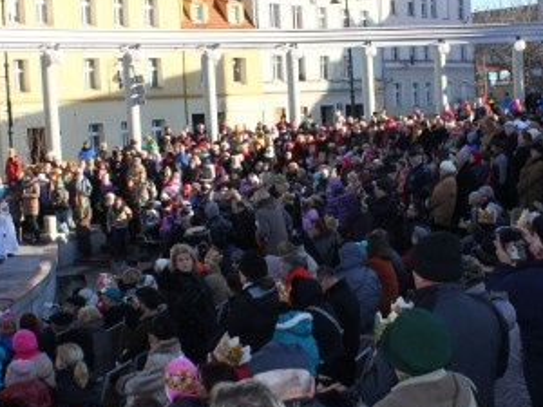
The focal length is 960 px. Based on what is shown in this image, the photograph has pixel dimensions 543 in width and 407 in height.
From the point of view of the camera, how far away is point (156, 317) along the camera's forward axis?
742 centimetres

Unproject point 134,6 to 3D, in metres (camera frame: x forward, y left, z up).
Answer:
(47.07, 6.65, 9.62)

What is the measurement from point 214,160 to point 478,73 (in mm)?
58032

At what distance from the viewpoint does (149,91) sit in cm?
4810

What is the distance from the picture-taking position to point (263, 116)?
5375 centimetres

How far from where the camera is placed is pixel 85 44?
30.0 m

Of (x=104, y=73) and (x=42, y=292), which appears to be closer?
(x=42, y=292)

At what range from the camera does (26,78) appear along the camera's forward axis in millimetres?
42716

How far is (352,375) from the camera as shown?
7.92m

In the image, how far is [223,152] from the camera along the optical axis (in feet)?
81.9

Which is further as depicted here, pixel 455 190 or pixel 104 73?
pixel 104 73

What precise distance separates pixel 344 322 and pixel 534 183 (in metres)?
6.73

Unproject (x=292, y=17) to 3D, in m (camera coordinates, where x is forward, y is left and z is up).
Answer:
(57.49, -1.27, 11.19)

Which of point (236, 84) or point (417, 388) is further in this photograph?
point (236, 84)

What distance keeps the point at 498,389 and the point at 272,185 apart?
36.3 ft

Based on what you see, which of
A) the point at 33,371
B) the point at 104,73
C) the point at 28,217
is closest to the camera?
the point at 33,371

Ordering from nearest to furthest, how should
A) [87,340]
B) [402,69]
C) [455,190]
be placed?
[87,340]
[455,190]
[402,69]

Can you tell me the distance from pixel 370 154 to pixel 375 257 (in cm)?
1175

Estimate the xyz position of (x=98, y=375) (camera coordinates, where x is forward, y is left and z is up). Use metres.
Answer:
(9.54, 1.71, -1.70)

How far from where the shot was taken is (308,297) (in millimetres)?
7858

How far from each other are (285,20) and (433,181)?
42.0m

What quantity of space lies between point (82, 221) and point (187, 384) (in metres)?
16.4

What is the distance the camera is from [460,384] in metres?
4.29
